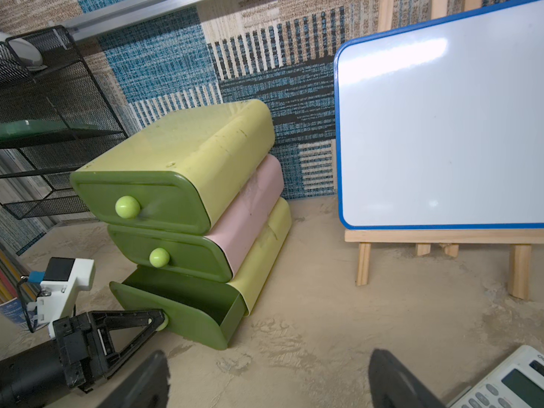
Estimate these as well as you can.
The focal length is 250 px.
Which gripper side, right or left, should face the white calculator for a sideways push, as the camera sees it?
right
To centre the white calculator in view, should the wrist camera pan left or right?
right
